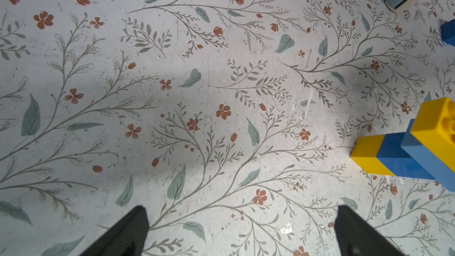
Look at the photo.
### The blue block @ [432, 159] sits on which side of the fingers, left or right?
[A] left
[B] right
B

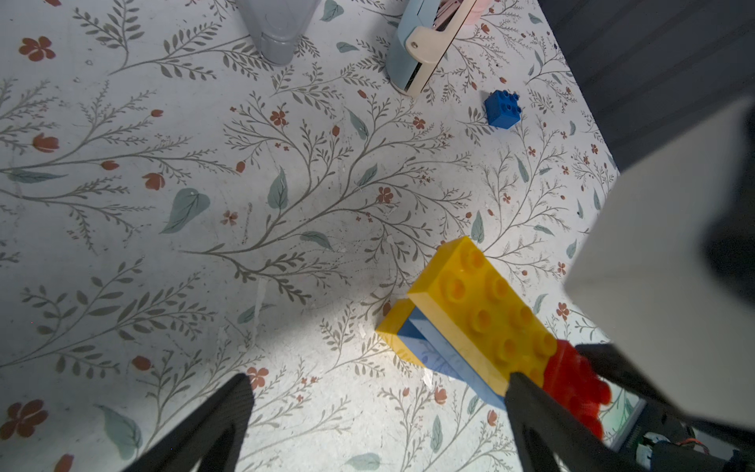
### The yellow toy block @ [481, 306] sits on which side of the fingers, left or right?
[A] right
[B] left
A

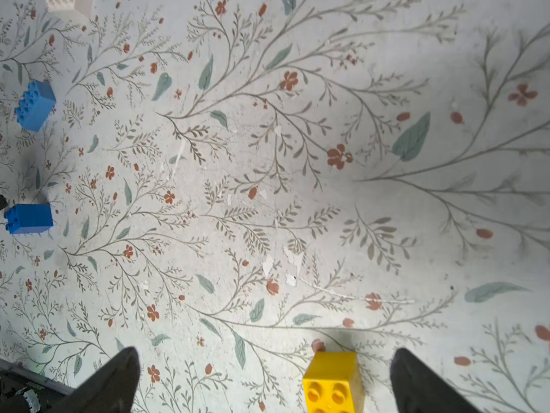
### The yellow brick @ [334, 391] sits on which side of the fingers, left or right?
[A] left
[B] right
B

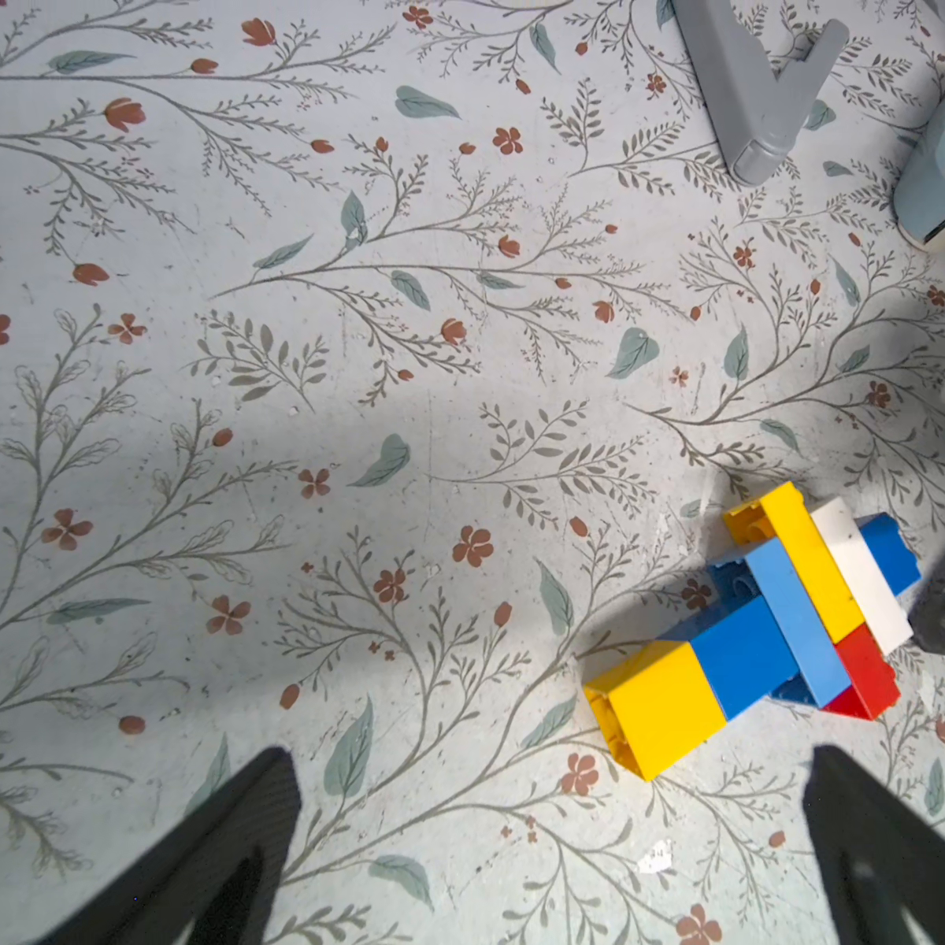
### The blue toy block @ [758, 630] sits on which side of the fingers, left or right?
[A] left
[B] right
B

